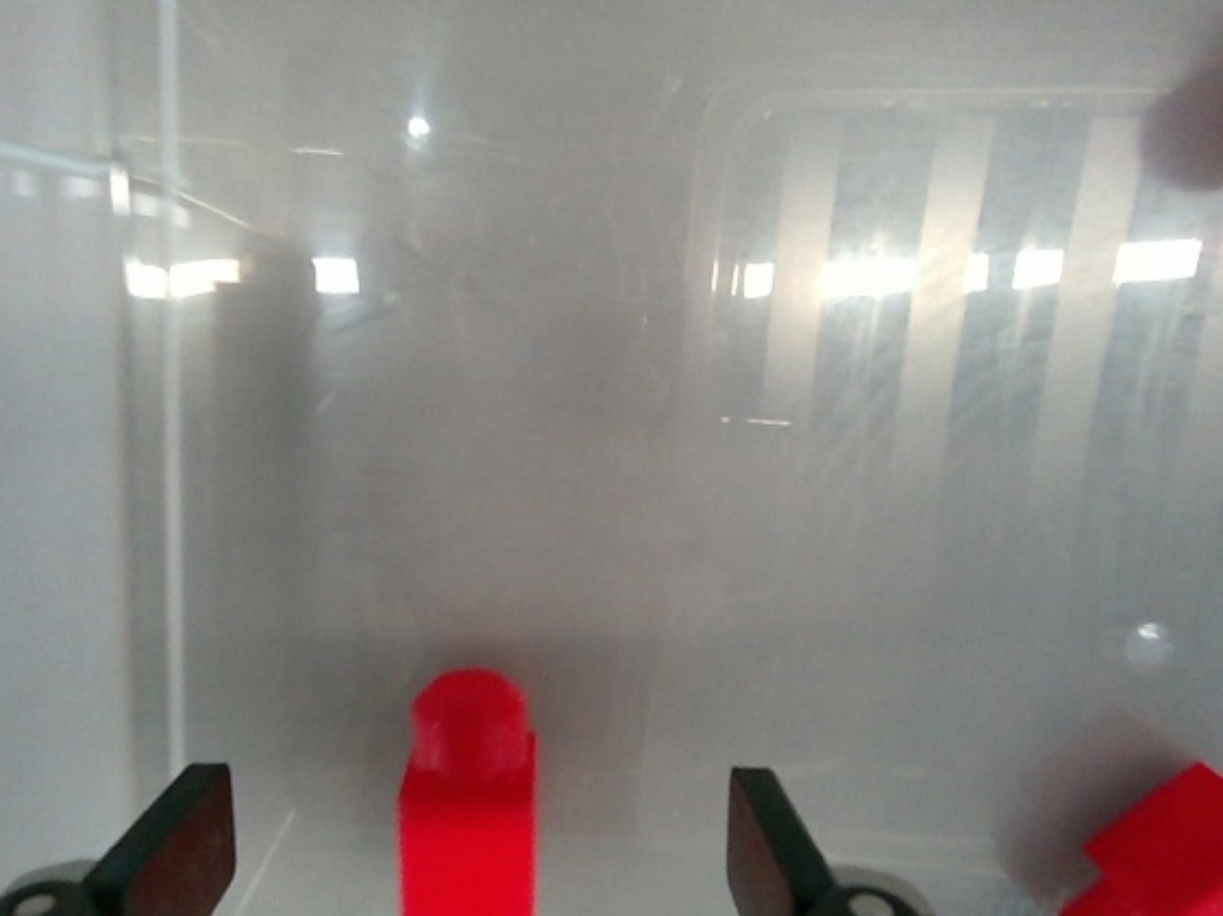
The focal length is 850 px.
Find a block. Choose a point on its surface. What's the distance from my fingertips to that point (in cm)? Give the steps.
Where the fingertips would meet: pixel (480, 817), depth ≈ 16.4 cm
Block: pixel (468, 808), depth ≈ 18.6 cm
Ahead = object depth − fingertip depth = 18.6 − 16.4 = 2.2 cm
Right of the fingertips ≈ -0.4 cm
Down from the fingertips ≈ 0.6 cm
Distance = √(ahead² + right² + down²) = √(2.2² + (-0.4)² + 0.6²) = 2.3 cm
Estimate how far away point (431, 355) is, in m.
0.204
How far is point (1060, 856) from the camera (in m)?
0.230
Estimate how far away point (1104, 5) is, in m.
0.185
